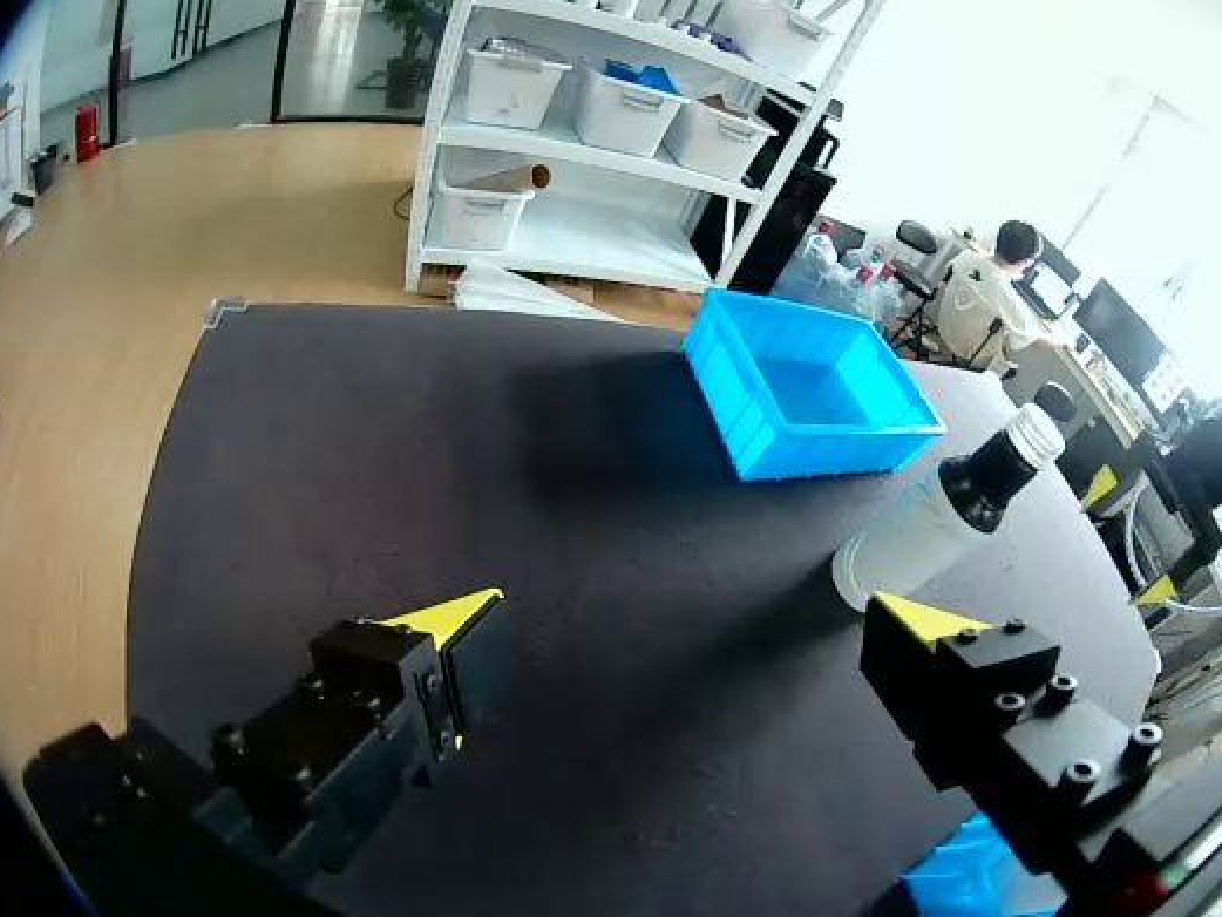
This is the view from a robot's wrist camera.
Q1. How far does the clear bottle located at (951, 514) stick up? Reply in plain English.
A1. It's 19.4 cm tall.

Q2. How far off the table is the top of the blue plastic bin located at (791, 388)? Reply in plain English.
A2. Its top is 7.1 cm up.

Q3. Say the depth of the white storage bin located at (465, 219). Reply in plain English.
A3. I'd estimate 132.0 cm.

